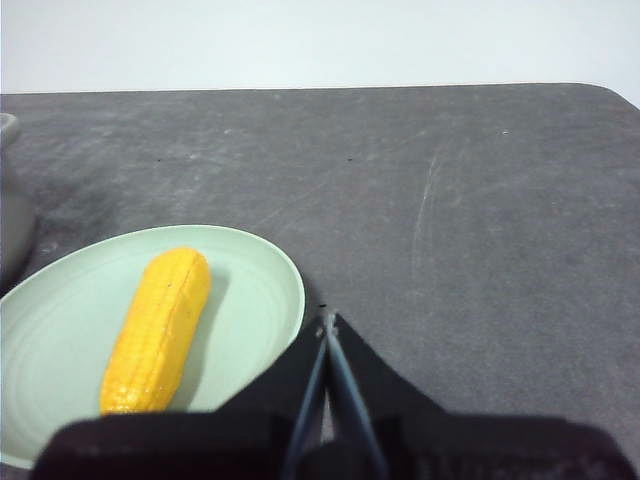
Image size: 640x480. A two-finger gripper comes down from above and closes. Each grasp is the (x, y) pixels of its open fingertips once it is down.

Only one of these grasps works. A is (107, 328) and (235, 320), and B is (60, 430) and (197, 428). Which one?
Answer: A

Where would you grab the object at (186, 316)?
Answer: [[113, 331], [224, 328]]

